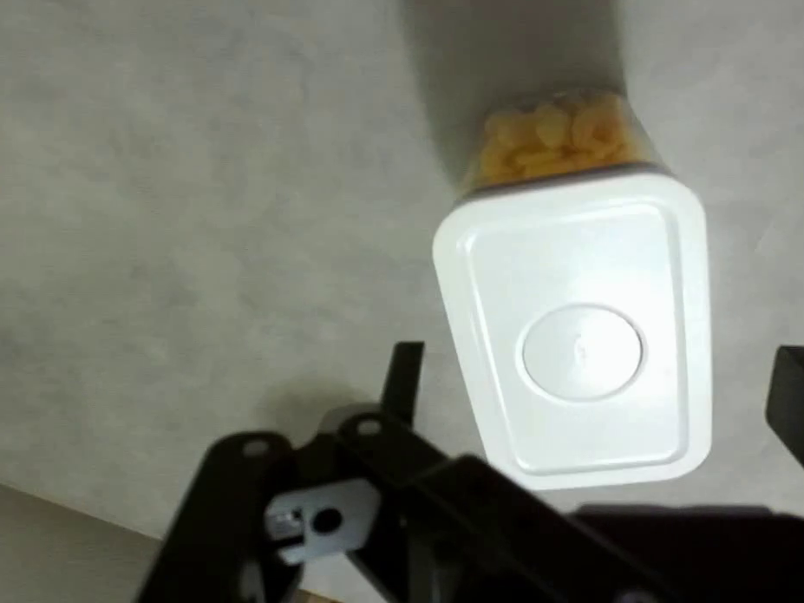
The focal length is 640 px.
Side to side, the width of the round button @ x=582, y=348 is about 5 centimeters.
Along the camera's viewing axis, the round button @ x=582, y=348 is 27 centimeters out.
